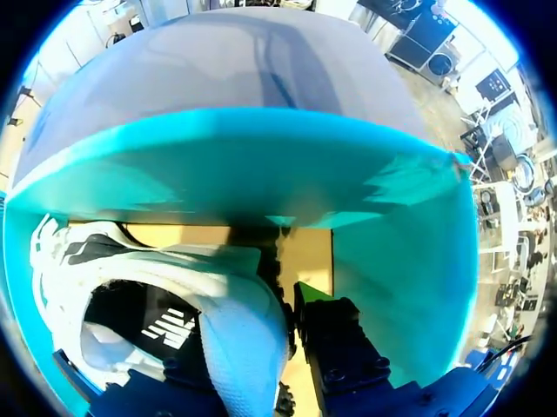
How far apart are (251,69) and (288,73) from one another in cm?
5.4

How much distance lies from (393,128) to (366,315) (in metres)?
0.259

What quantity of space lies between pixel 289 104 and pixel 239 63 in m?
0.118

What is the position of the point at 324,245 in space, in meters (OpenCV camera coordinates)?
(0.044, 0.031, 0.166)

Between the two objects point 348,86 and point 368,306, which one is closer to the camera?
point 368,306

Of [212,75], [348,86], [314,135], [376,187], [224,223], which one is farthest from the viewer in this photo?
[348,86]

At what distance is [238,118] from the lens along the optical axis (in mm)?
33

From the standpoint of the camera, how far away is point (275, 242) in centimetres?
16.3

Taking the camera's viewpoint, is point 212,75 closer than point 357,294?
No

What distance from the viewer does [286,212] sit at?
0.105 metres

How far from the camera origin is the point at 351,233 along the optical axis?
13.3 cm

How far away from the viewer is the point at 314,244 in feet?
0.543

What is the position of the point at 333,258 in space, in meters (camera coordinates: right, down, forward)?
(0.053, 0.043, 0.162)

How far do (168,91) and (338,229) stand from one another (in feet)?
0.935

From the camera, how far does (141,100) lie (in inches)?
7.14

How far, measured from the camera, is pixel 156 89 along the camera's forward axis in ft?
0.613

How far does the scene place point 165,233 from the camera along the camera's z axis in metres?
0.153
